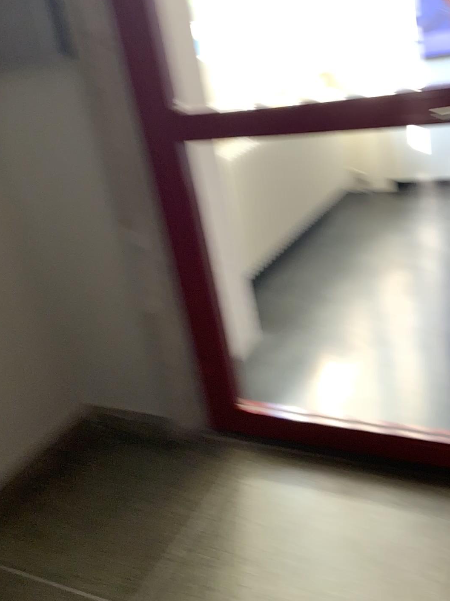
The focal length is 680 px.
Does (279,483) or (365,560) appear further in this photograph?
(279,483)

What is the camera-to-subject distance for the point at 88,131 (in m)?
2.01

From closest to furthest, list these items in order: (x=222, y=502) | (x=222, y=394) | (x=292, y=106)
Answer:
(x=292, y=106), (x=222, y=502), (x=222, y=394)

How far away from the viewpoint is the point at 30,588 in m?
1.91

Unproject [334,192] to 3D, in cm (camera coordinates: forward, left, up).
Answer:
(431, -70, 69)

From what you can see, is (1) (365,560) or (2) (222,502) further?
(2) (222,502)

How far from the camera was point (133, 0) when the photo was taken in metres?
1.83

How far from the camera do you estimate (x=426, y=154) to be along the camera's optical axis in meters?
4.29

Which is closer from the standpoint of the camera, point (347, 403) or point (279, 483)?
point (279, 483)

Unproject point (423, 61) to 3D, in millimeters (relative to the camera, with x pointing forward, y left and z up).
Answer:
(3993, -1197, 1438)

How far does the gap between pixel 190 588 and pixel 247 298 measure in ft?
5.25

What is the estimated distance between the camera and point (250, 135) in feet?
6.02

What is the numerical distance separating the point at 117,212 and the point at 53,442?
91 centimetres

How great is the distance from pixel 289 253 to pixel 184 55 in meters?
1.49

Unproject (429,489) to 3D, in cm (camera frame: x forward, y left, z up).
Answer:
(193, -58, -53)

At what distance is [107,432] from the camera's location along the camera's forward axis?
8.29 feet

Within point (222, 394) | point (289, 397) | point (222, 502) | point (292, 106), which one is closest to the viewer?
point (292, 106)

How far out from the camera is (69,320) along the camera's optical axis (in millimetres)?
2452

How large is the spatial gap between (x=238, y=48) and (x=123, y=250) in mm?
2219

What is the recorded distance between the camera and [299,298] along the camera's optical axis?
126 inches

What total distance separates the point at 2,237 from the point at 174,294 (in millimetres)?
596

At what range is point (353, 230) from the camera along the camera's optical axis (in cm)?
386

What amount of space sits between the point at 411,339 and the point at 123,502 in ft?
4.15
